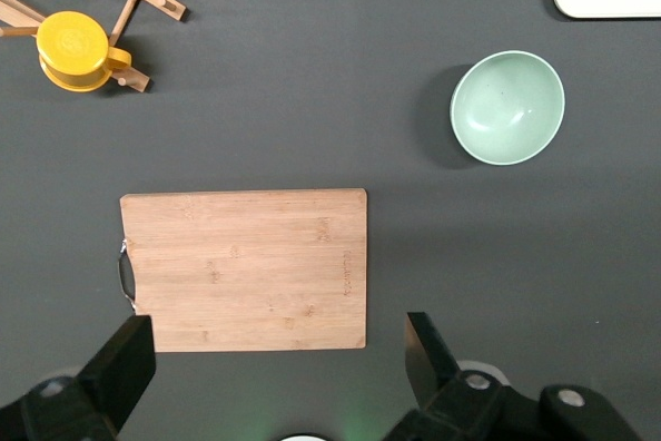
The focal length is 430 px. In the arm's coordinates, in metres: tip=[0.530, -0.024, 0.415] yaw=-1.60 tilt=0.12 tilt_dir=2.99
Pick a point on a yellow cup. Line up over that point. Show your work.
Yellow cup: at (76, 48)
Spot straight below the gripper: (305, 160)
Gap right in the image ≈ -0.231 m
Gap up in the image ≈ 0.139 m
Image right, in the arm's axes = (cos(yaw), sin(yaw)) = (cos(-1.60), sin(-1.60)) = (-0.029, -1.000)
Image up, in the arm's axes = (-sin(yaw), cos(yaw)) = (1.000, -0.029)
Move = gap right × image right + gap up × image up = -0.231 × (-0.029, -1.000) + 0.139 × (1.000, -0.029) = (0.146, 0.227) m
Goal = tip + move = (0.530, -0.024) + (0.146, 0.227) = (0.676, 0.203) m
Distance to move = √(0.146² + 0.227²) = 0.270 m
Lined up to begin with (within 0.02 m)? 0.270 ≥ 0.02, so no
